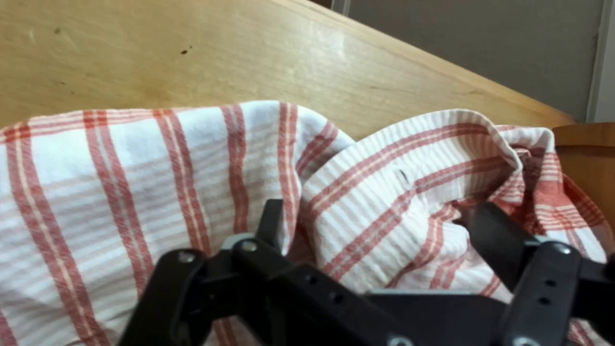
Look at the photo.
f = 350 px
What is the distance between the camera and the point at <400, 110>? The point at <400, 110> appears at a camera distance of 0.231 m.
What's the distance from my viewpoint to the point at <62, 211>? The z-distance from the camera to the point at <62, 211> is 0.145 m.
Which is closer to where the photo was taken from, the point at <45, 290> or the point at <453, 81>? Of the point at <453, 81> and the point at <45, 290>, the one nearer the lens is the point at <45, 290>.
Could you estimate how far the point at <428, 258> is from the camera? The range from the camera to the point at <428, 258> is 0.173 m.
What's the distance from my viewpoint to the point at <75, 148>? The point at <75, 148> lies at roughly 0.147 m from the camera.
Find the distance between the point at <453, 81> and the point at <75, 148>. The distance from the point at <453, 81> to the point at <75, 148> is 0.230 m.
